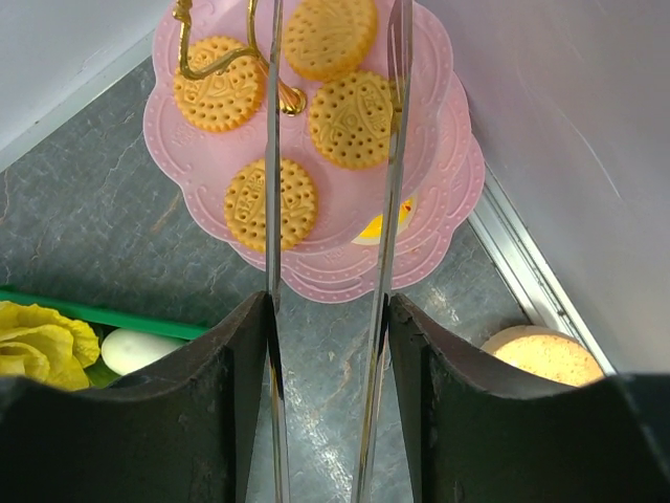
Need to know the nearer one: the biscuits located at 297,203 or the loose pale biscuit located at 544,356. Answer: The biscuits.
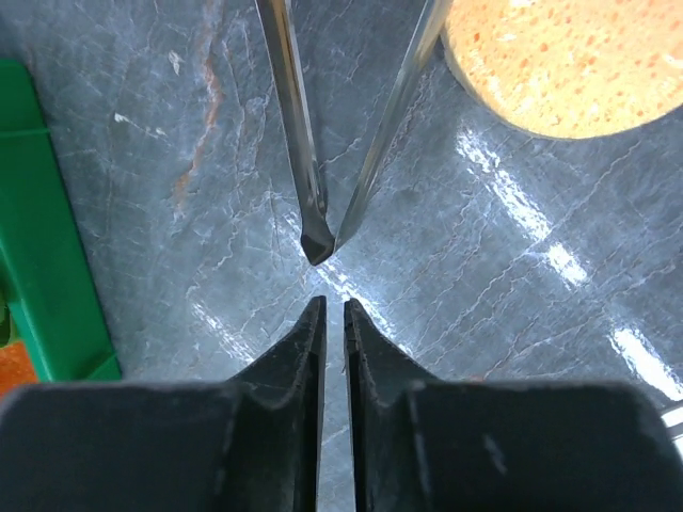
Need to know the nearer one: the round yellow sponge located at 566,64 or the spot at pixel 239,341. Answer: The round yellow sponge located at 566,64.
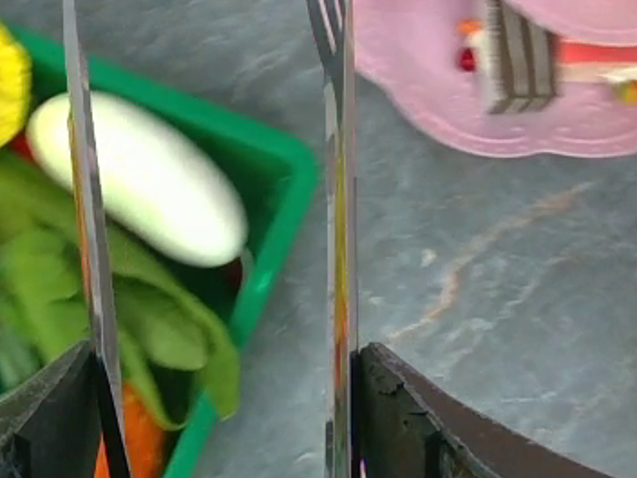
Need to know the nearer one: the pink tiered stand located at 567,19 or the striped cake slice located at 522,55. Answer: The pink tiered stand.
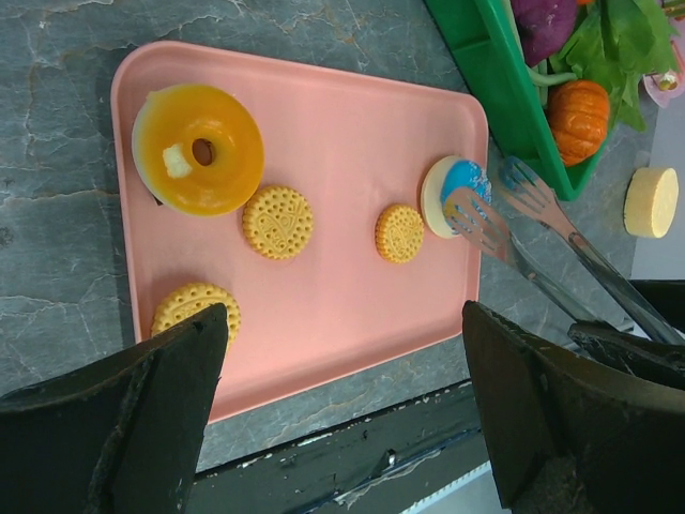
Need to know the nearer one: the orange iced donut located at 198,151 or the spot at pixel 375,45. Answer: The orange iced donut located at 198,151.
